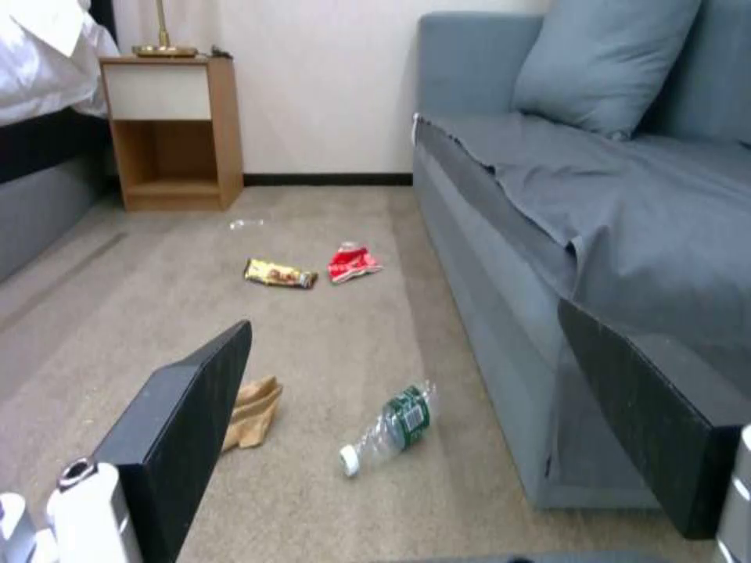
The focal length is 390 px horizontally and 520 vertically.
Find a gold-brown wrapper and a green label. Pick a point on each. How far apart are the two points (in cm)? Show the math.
Gold-brown wrapper: pixel (280, 272), depth: about 109.6 cm
Green label: pixel (411, 416), depth: about 59.9 cm
Offset in the image plane: about 36.6 cm
Depth offset = 109.6 - 59.9 = 49.7 cm
Distance = sqrt(offset in the image plane^2 + depth offset^2) = sqrt(36.6^2 + 49.7^2) = 61.7 cm
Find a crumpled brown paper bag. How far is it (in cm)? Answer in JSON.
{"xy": [252, 412], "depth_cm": 63.5}
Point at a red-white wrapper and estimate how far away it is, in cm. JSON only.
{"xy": [353, 263], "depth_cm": 113.2}
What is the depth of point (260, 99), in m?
1.754
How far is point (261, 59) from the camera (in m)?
1.704
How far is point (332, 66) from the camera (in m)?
1.725
